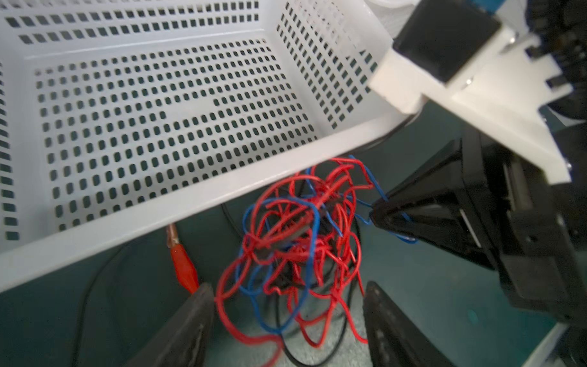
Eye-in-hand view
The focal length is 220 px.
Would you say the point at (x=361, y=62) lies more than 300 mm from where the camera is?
no
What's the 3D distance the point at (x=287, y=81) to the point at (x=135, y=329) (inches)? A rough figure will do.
Approximately 11 in.
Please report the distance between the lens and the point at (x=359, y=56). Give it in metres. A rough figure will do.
It's roughly 0.21 m from the lens.
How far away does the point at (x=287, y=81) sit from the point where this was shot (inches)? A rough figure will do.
Estimated at 11 in.
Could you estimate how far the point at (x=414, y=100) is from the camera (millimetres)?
Close to 101 mm.
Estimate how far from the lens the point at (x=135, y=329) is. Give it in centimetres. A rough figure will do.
16 cm, roughly.
